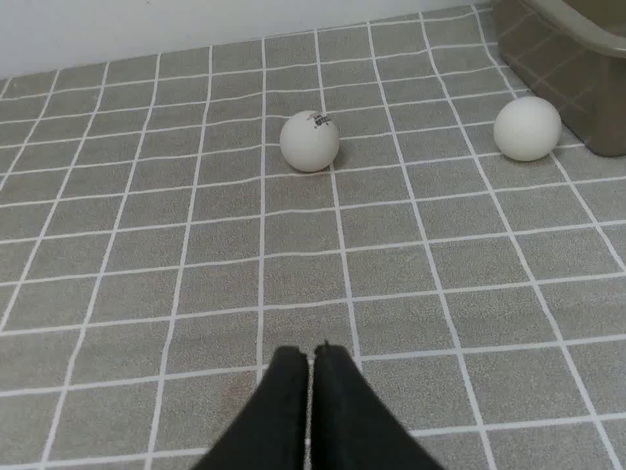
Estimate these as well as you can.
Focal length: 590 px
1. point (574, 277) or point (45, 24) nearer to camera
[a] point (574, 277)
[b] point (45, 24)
a
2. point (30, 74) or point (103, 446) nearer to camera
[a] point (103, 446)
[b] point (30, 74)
a
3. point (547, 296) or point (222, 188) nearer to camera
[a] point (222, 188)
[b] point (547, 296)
b
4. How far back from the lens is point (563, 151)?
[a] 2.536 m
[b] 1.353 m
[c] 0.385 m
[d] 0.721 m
c
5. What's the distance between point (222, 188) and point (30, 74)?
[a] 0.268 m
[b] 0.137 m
a
